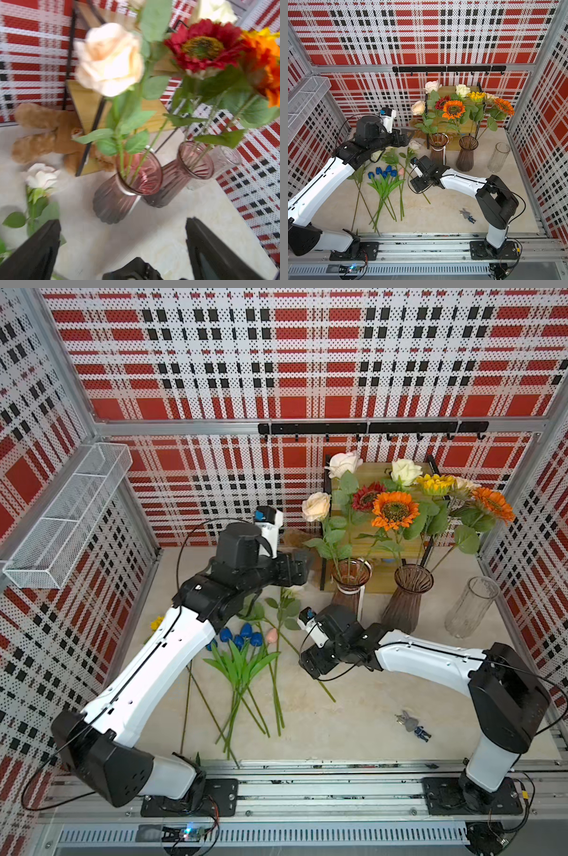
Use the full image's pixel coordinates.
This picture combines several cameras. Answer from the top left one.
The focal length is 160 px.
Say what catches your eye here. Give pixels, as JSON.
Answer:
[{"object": "rose-filled ribbed vase", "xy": [126, 191]}]

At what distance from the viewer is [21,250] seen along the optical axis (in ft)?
0.205

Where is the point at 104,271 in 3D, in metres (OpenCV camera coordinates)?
(-0.084, 0.287, 0.363)

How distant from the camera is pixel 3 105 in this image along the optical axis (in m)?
0.433

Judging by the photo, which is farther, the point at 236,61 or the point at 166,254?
the point at 166,254

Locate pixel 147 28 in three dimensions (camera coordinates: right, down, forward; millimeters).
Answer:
(8, -135, 204)

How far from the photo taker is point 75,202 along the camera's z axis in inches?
16.22

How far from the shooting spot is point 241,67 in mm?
203

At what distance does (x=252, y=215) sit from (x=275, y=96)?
0.706 m

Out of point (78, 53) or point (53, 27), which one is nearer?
point (78, 53)

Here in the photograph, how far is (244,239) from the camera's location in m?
0.600

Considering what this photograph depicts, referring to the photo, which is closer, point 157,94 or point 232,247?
point 157,94

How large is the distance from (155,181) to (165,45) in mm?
221

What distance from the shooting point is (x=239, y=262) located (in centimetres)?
6.9

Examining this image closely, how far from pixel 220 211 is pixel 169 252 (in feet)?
0.914

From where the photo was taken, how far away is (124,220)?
44.7 cm

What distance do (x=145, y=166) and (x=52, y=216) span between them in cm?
25.0

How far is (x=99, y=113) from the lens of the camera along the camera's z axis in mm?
271
